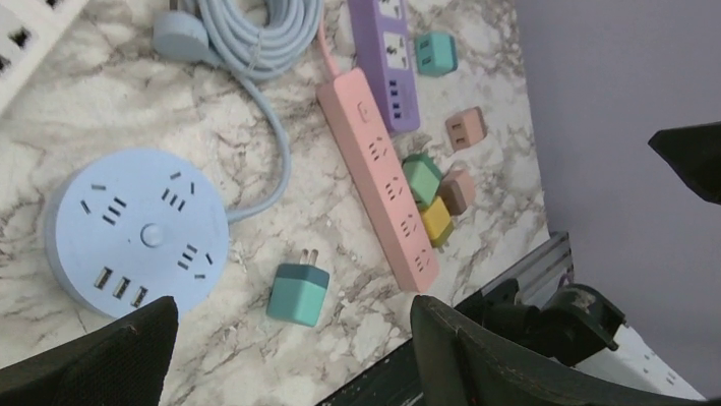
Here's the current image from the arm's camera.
If you start at the plug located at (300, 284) and move toward the pink power strip in the picture, do you go down or up?
Answer: up
Can you tell me if the plug is narrow enough for a gripper that opens to 30 mm? Yes or no?
Answer: No.
